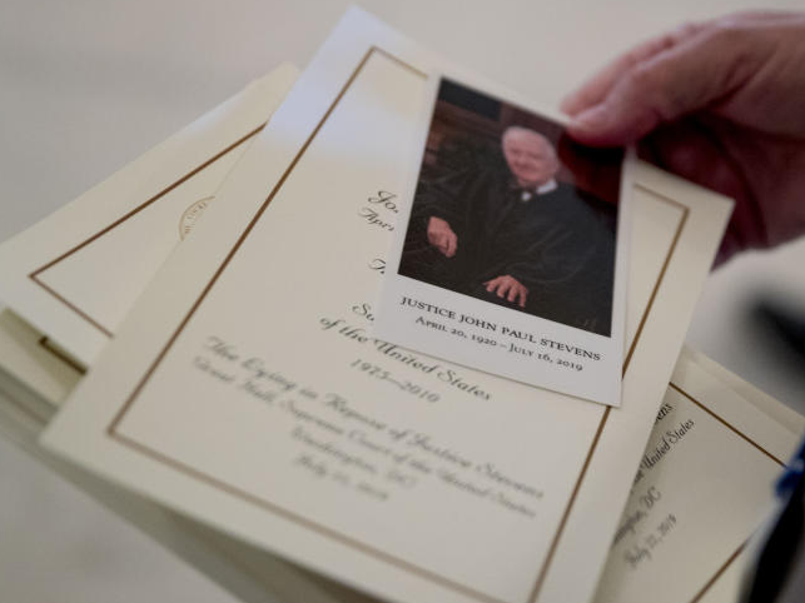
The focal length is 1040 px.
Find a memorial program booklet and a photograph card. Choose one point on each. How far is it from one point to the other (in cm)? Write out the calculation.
Memorial program booklet: pixel (373, 410), depth ≈ 24.3 cm
Photograph card: pixel (511, 248), depth ≈ 27.9 cm
Offset across the image ≈ 5.2 cm
Depth offset = 27.9 - 24.3 = 3.6 cm
Distance = √(offset across the image² + depth offset²) = √(5.2² + 3.6²) = 6.3 cm
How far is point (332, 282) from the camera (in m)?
0.255
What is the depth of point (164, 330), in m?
0.237
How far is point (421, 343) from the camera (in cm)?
25.5
